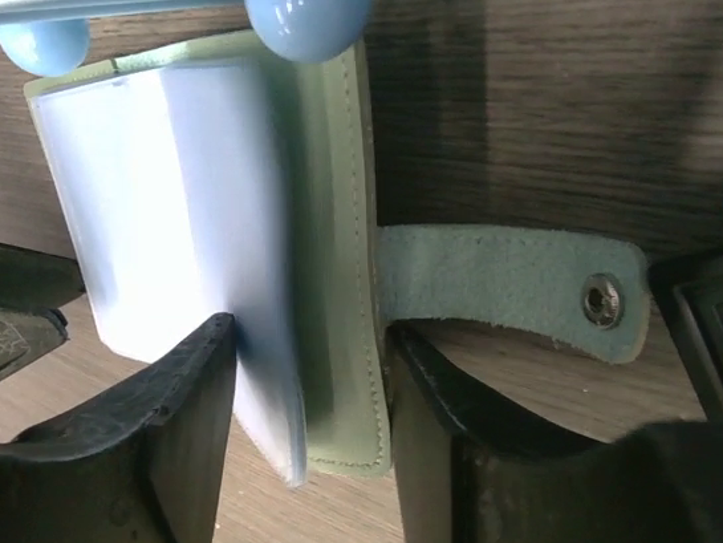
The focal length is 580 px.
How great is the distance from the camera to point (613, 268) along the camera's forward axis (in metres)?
0.109

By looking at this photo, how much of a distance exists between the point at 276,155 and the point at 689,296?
0.270 feet

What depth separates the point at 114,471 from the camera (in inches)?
2.32

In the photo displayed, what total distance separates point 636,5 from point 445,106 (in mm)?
38

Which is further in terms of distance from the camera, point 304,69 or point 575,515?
point 304,69

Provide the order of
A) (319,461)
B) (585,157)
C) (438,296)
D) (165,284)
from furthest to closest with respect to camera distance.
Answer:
(165,284)
(319,461)
(438,296)
(585,157)

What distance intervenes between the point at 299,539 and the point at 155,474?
6.46 inches

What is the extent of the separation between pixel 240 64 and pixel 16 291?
0.152 meters

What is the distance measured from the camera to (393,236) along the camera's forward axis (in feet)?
0.435

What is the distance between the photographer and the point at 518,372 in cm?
13.7

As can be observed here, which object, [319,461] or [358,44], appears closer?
[358,44]

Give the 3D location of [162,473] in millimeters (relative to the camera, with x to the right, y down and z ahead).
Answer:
(-27, 27, 76)

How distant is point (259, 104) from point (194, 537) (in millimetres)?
86

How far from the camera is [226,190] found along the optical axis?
133 mm

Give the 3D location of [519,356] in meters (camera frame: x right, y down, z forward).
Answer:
(0.036, 0.020, 0.135)

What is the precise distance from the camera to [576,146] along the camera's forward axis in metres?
0.111

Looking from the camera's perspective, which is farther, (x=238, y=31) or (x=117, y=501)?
(x=238, y=31)

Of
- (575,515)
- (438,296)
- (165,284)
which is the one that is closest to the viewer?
(575,515)

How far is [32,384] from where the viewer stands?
1.003 feet

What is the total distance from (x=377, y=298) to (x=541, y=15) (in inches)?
2.61

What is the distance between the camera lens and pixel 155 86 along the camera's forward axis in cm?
13.8

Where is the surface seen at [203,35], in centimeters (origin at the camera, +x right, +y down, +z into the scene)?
(-4.2, -6.2, 14.7)

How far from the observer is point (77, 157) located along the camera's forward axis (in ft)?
0.590
